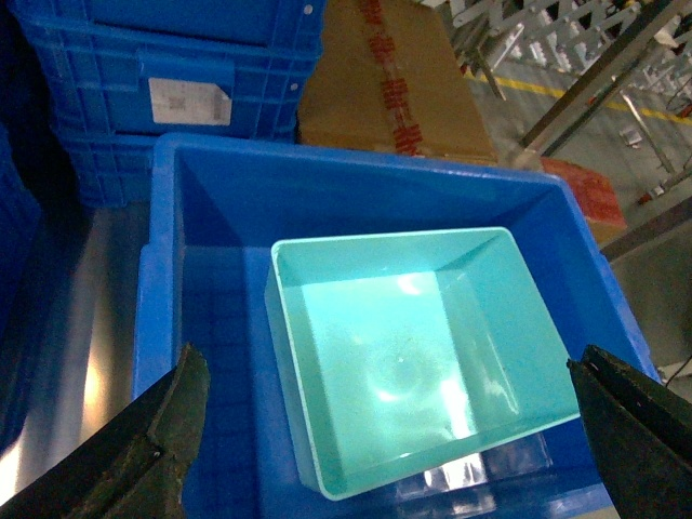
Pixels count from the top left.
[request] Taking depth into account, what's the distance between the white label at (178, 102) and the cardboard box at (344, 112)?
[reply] 284 mm
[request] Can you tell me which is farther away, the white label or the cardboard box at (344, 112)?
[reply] the cardboard box
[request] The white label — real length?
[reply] 91 mm
